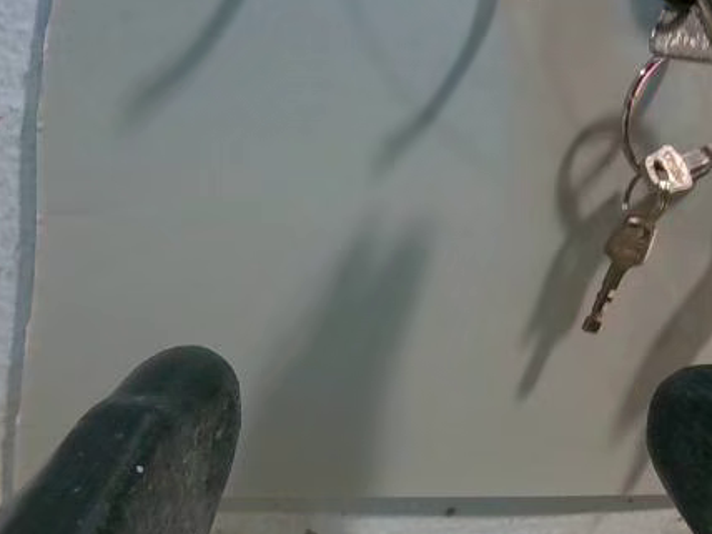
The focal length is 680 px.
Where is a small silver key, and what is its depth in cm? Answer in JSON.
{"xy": [629, 247], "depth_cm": 22.0}
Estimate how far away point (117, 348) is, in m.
0.191
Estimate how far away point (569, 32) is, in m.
0.200
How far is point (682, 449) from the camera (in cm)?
9.5
